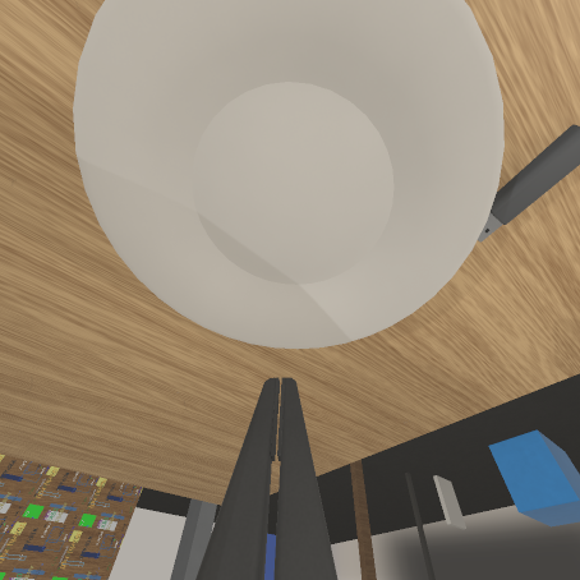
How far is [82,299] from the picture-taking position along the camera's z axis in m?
0.19

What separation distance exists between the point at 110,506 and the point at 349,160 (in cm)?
191.9

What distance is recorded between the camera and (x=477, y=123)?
0.10 metres

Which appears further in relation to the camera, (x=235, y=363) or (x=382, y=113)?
(x=235, y=363)

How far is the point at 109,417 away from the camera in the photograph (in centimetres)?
28.1

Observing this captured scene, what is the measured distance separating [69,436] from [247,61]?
1.231ft

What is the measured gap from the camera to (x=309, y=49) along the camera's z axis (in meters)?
0.10

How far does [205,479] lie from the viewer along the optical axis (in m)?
0.38

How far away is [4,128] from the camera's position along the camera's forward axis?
0.428 ft

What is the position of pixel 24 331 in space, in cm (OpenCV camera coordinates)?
(-17.9, 2.9, 20.9)

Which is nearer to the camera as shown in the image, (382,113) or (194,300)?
(382,113)

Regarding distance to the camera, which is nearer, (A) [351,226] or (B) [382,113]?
(B) [382,113]

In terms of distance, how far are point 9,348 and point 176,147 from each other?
0.21 m

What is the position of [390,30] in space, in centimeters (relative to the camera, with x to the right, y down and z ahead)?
(3.1, -7.8, 9.1)

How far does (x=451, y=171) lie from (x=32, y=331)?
26.8 cm

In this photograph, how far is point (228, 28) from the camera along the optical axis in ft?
0.32

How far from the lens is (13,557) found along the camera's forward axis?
115.2cm
